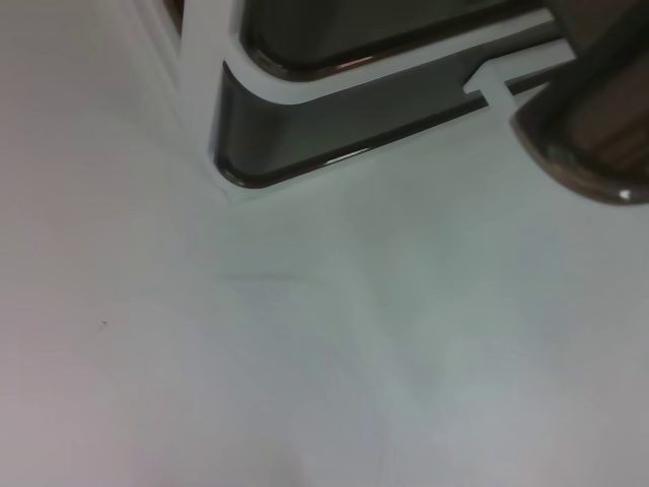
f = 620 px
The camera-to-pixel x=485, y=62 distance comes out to 25cm.
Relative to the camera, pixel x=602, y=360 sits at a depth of 30cm.
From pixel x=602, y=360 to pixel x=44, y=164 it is 27cm.
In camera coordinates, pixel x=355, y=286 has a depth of 29cm.
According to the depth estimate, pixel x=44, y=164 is 27cm from the camera.
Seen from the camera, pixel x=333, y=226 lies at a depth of 29cm.
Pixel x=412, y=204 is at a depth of 30cm.
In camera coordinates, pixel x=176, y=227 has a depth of 28cm.
